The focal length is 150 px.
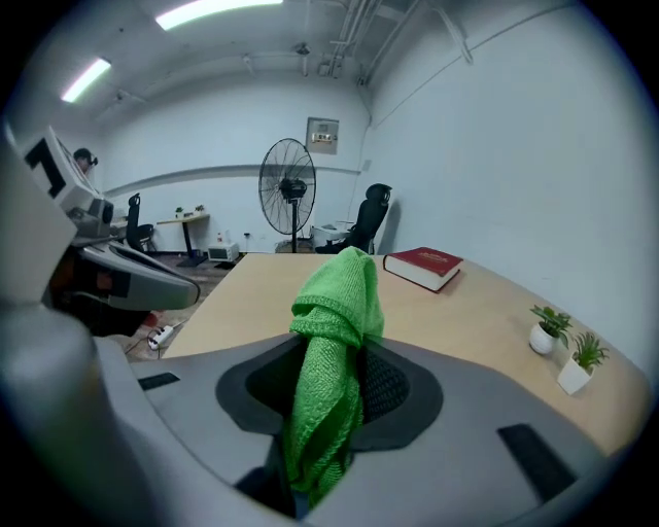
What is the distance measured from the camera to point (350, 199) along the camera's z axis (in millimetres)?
2220

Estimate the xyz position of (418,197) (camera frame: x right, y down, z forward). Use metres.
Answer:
(0.691, -0.503, 1.111)

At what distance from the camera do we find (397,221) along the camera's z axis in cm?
140.7

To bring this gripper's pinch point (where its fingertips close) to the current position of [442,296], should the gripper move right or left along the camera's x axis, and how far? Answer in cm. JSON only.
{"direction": "right", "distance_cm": 26.5}

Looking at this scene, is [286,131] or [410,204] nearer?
[410,204]

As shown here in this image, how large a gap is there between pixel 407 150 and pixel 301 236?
178.2cm

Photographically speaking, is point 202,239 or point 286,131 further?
point 202,239

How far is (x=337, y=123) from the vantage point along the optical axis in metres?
1.808

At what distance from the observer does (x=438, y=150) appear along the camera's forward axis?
0.837m

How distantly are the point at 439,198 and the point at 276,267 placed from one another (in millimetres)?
1103

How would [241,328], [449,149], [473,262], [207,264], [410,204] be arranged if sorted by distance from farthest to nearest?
1. [207,264]
2. [410,204]
3. [449,149]
4. [473,262]
5. [241,328]

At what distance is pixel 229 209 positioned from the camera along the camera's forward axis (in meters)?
2.120

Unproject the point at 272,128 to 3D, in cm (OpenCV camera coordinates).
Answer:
(-84.0, -185.0, 172.9)

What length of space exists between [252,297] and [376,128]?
242.0cm

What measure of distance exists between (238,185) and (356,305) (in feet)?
8.751

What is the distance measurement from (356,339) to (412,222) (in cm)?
135.1

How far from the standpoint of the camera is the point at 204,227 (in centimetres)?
213.8

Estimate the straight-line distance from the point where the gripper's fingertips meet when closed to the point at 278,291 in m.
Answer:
0.222

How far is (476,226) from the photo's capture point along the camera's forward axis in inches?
25.68

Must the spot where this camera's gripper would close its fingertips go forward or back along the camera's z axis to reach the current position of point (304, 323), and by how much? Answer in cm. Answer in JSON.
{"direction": "back", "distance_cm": 2.6}

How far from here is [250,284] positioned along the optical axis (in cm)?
31.7

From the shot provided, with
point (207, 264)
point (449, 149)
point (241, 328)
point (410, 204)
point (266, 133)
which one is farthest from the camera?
point (207, 264)

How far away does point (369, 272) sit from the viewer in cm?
10.7

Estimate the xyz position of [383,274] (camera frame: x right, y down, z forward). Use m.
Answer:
(0.143, 0.040, 0.422)

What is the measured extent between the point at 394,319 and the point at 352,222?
84.69 inches

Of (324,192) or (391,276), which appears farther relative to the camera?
(324,192)

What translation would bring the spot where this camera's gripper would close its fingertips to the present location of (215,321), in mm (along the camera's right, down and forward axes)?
(-174, 43, 94)
